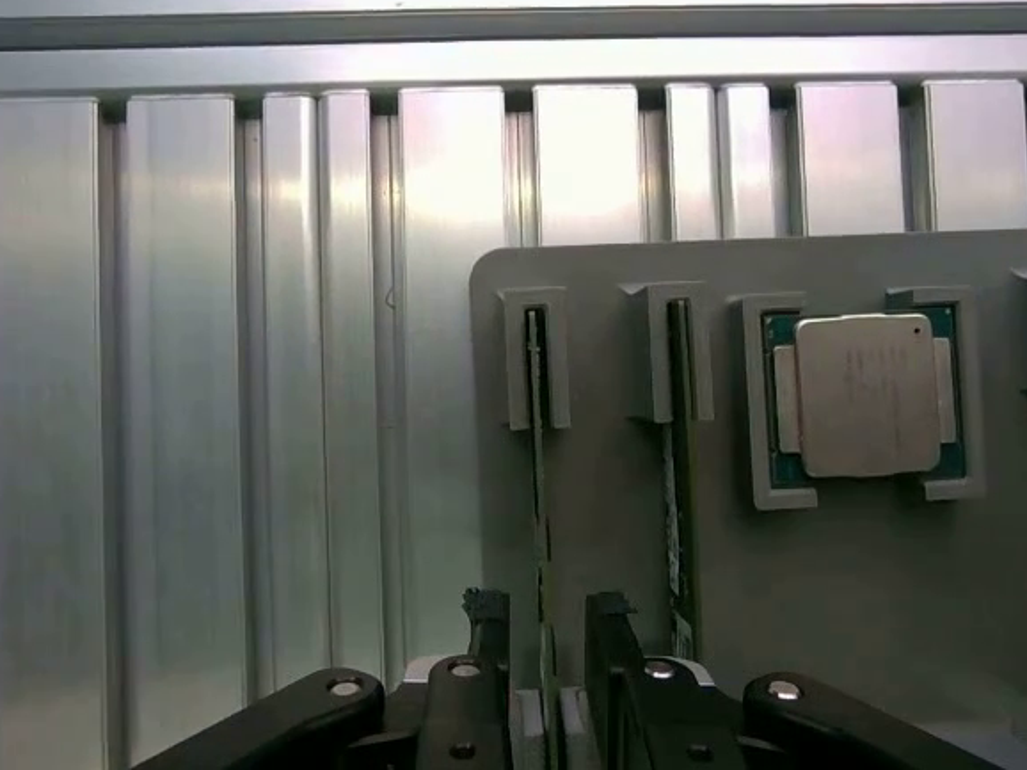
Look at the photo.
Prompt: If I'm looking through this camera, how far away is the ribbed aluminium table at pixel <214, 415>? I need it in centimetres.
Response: 19.9cm

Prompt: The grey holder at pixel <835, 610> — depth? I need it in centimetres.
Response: 19.6cm

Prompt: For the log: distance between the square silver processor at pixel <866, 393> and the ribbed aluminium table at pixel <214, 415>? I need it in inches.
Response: 7.1in

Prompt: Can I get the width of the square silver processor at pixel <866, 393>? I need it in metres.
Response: 0.037m

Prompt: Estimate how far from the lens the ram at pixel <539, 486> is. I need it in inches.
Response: 6.9in

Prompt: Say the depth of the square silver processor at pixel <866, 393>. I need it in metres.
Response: 0.185m

